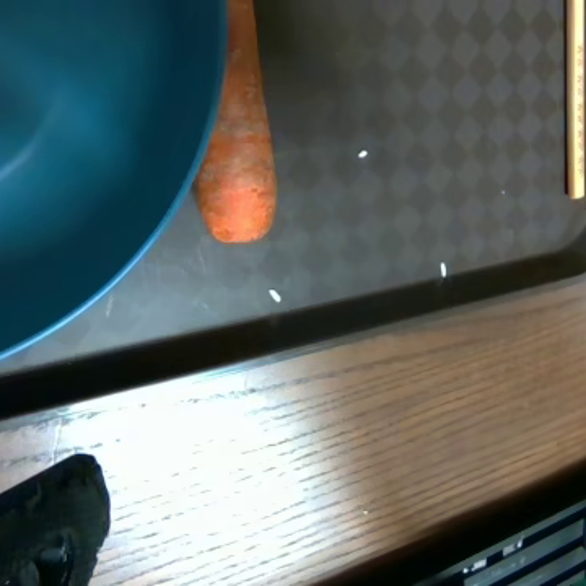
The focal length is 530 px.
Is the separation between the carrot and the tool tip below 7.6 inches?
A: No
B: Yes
B
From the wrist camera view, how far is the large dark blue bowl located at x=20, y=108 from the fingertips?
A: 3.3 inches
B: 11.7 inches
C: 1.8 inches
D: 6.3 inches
D
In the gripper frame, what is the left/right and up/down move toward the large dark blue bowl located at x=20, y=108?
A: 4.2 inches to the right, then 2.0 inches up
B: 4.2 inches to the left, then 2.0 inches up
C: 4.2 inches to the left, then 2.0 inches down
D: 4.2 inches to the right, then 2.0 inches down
B
